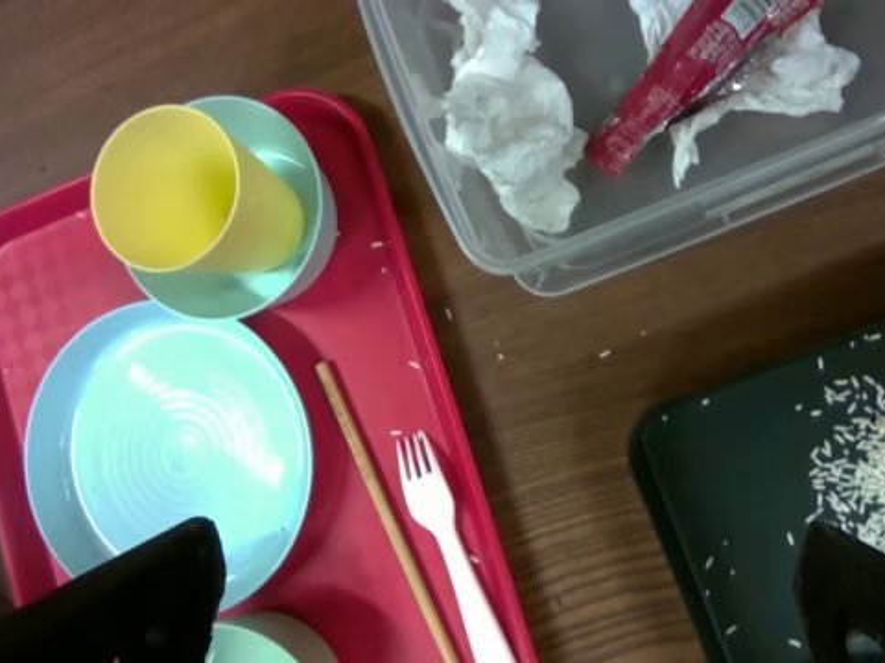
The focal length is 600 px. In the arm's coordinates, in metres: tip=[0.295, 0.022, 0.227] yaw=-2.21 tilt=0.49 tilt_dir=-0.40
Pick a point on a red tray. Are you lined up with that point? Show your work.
Red tray: pixel (32, 277)
Spot straight below the gripper: (564, 413)
Offset right in the picture ≈ -0.339 m
Offset up in the picture ≈ 0.079 m
Picture right, in the arm's axes = (cos(yaw), sin(yaw)) = (cos(-2.21), sin(-2.21)) = (-0.597, -0.803)
Picture up, in the arm's axes = (-sin(yaw), cos(yaw)) = (0.803, -0.597)
Move = offset right × picture right + offset up × picture up = -0.339 × (-0.597, -0.803) + 0.079 × (0.803, -0.597) = (0.266, 0.225) m
Goal = tip + move = (0.295, 0.022) + (0.266, 0.225) = (0.561, 0.247) m
Distance to move = √(0.266² + 0.225²) = 0.348 m
Lined up (within 0.02 m)? 0.348 ≥ 0.02, so no
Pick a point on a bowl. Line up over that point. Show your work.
Bowl: pixel (168, 430)
Spot straight below the gripper: (564, 413)
Offset right in the picture ≈ -0.237 m
Offset up in the picture ≈ -0.015 m
Picture right, in the arm's axes = (cos(yaw), sin(yaw)) = (cos(-2.21), sin(-2.21)) = (-0.597, -0.803)
Picture up, in the arm's axes = (-sin(yaw), cos(yaw)) = (0.803, -0.597)
Move = offset right × picture right + offset up × picture up = -0.237 × (-0.597, -0.803) + (-0.015) × (0.803, -0.597) = (0.129, 0.199) m
Goal = tip + move = (0.295, 0.022) + (0.129, 0.199) = (0.424, 0.221) m
Distance to move = √(0.129² + 0.199²) = 0.237 m
Lined up already (within 0.02 m)? 0.237 ≥ 0.02, so no
